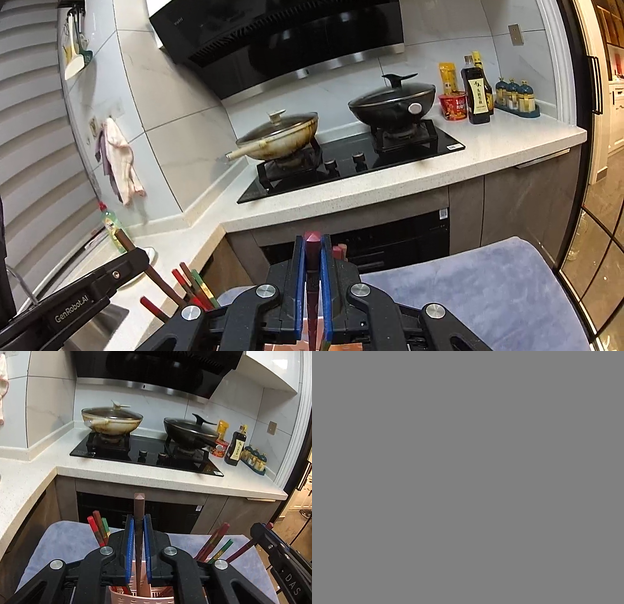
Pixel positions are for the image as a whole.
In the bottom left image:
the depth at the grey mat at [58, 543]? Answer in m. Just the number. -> 0.354
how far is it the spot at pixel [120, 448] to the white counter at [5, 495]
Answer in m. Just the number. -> 0.581
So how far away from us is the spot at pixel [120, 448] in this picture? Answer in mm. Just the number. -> 804
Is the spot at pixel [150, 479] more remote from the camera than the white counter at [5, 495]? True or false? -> true
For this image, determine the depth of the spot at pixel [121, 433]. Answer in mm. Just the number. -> 754
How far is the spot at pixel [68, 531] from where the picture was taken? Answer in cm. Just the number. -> 39.8
